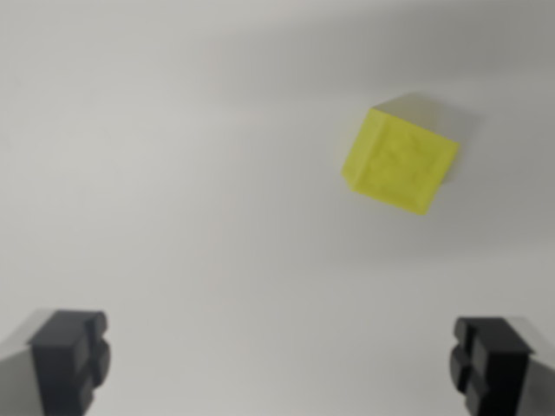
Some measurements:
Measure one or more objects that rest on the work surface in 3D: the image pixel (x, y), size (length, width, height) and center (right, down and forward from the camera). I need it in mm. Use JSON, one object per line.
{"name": "yellow cube", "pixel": [392, 159], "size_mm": [58, 53, 54], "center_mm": [82, -36, 314]}

